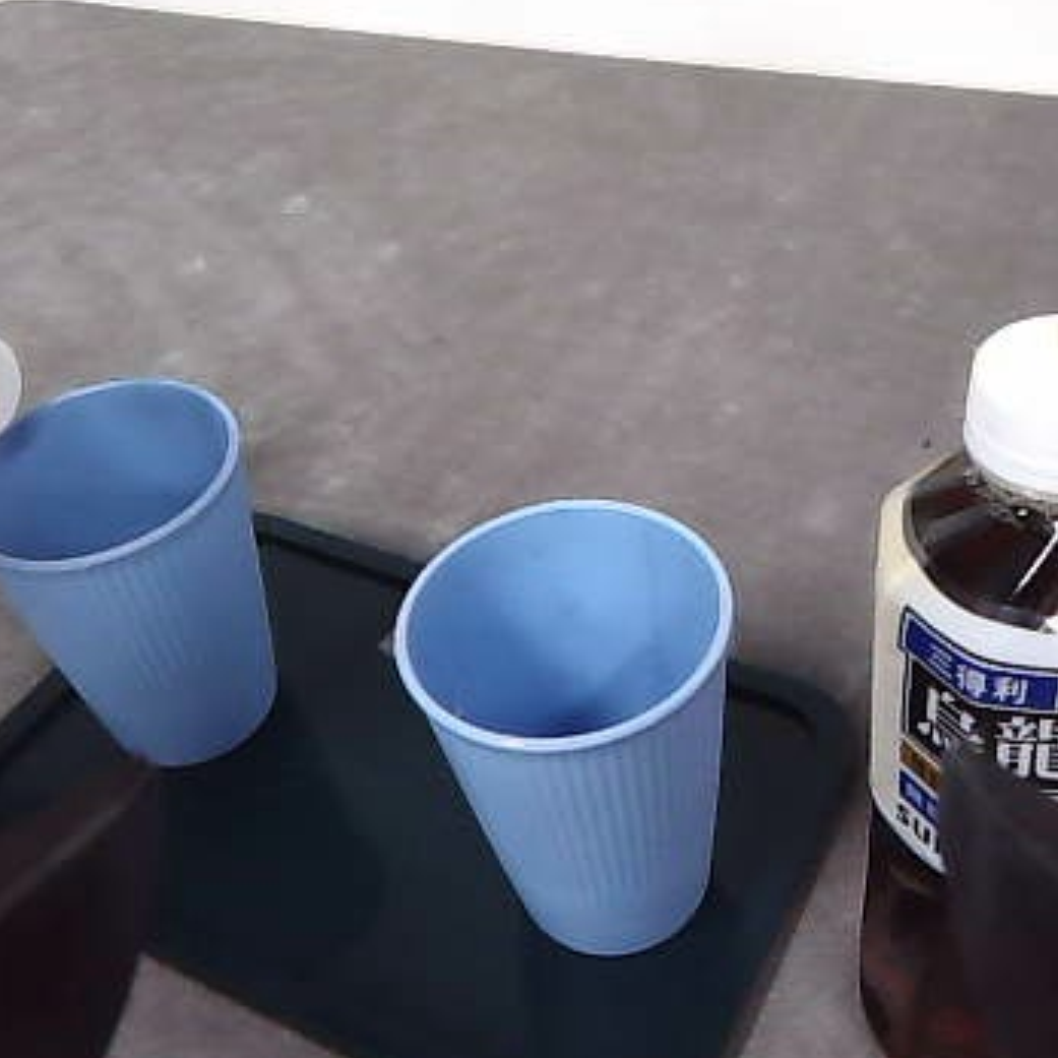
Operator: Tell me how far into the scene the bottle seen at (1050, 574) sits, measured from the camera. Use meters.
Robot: about 0.238 meters
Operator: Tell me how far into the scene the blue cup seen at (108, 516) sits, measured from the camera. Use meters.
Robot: about 0.443 meters
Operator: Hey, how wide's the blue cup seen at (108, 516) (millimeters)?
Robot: about 73 millimeters
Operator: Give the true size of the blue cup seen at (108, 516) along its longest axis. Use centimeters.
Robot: about 11.8 centimeters
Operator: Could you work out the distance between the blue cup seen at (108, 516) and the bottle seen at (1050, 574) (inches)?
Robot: about 12.1 inches
